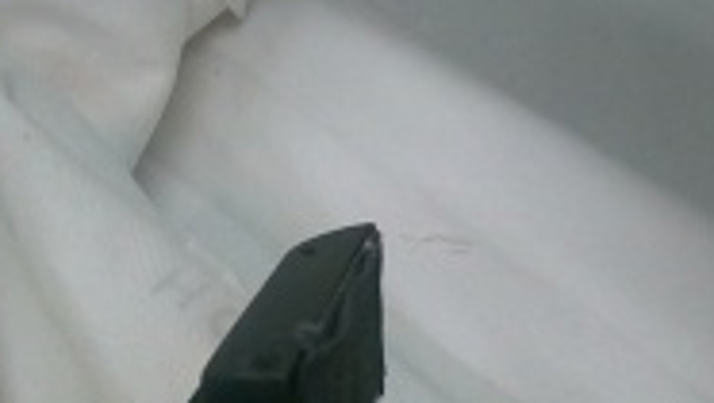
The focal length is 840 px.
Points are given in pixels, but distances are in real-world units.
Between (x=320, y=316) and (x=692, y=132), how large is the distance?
129mm

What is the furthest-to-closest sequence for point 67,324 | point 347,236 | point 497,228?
point 497,228 → point 67,324 → point 347,236

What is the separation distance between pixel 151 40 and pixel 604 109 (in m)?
0.110

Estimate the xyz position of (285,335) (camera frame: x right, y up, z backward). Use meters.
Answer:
(-0.006, -0.012, -0.078)

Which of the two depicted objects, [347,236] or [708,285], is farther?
[708,285]

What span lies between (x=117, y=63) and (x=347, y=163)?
0.192ft

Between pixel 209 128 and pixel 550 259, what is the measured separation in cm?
10.1

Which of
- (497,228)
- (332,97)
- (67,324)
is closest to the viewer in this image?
(67,324)

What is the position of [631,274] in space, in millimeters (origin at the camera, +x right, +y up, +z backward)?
(60, -16, -175)

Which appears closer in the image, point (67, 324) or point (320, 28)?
point (67, 324)

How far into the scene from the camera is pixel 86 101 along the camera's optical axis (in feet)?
0.694

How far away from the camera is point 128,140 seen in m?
0.213

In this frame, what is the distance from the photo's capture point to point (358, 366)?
8.8cm

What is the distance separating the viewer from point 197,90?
0.240 meters

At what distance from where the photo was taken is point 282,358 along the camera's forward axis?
0.244 feet

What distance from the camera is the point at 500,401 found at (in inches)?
6.80

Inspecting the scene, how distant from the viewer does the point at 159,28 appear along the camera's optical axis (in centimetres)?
21.7

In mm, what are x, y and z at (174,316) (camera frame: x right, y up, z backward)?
(-31, -21, -157)

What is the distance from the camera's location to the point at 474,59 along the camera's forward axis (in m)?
0.212

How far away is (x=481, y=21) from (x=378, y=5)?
0.104ft

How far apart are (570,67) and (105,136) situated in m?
0.111

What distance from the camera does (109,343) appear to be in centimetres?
15.7
